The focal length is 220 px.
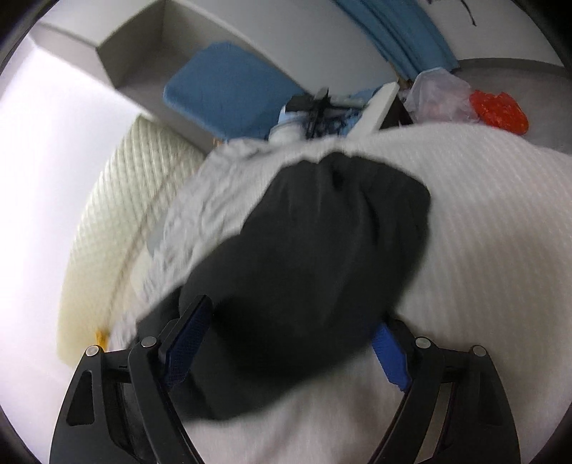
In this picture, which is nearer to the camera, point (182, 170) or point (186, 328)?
point (186, 328)

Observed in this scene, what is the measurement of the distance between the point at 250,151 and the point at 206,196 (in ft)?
0.559

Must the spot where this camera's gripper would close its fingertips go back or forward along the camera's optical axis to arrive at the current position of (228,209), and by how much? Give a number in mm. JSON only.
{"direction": "forward", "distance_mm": 221}

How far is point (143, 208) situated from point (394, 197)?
1109 mm

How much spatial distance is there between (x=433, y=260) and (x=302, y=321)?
7.6cm

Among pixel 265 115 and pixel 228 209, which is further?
pixel 265 115

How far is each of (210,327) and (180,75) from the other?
790mm

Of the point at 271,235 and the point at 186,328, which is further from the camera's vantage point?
the point at 271,235

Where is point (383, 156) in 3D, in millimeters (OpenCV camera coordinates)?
(86, -71, 170)

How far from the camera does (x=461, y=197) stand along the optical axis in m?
0.098

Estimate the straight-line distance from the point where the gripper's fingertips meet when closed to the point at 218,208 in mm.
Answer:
299

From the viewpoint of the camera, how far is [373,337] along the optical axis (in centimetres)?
8.9

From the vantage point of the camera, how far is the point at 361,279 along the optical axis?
9.2 cm

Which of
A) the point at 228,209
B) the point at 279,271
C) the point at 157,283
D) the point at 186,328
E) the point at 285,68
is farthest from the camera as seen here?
the point at 285,68

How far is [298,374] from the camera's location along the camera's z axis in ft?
0.322

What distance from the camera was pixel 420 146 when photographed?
142mm

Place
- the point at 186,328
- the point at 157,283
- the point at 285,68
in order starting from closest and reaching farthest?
1. the point at 186,328
2. the point at 157,283
3. the point at 285,68

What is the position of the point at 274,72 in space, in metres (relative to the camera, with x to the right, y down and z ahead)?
(-0.039, -0.619, 0.652)

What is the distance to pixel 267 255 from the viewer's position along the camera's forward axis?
0.384 feet

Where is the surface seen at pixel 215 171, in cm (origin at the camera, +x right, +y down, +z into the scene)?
(-20.1, -19.2, 59.5)

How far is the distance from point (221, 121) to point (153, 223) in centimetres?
63.2

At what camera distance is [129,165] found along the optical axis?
2.735 feet

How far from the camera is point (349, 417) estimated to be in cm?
8.1

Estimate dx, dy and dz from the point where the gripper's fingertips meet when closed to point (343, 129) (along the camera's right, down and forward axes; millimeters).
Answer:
(156, -324, 388)

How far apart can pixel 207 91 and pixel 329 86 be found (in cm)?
50.9

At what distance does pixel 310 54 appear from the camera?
691 millimetres

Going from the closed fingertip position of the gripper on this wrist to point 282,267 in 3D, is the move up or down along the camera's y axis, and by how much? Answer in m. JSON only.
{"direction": "up", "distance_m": 0.021}
